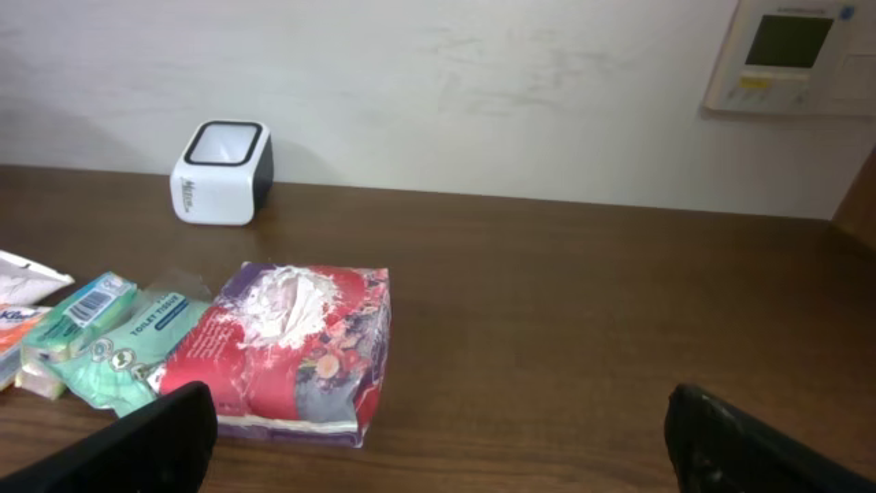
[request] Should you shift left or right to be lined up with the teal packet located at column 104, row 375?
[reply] Left, judging by the image.
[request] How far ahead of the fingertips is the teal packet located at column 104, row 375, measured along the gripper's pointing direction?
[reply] Approx. 13.0 centimetres.
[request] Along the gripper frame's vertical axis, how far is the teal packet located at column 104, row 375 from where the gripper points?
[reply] Go 10.7 centimetres down.
